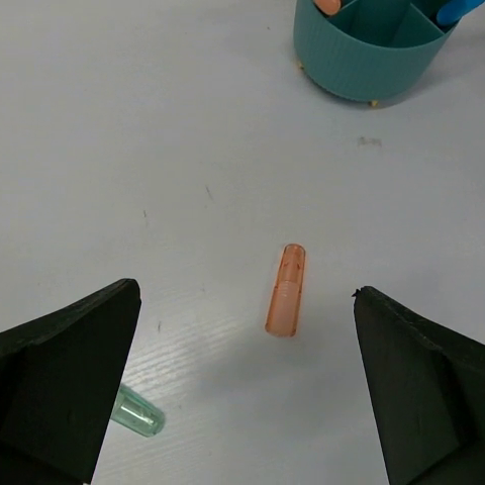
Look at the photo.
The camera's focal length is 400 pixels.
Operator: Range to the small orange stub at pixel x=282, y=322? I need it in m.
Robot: The estimated depth of the small orange stub at pixel x=282, y=322 from the camera is 0.347 m.
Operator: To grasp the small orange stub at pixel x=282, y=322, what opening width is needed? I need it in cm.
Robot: The small orange stub at pixel x=282, y=322 is roughly 2.4 cm across.
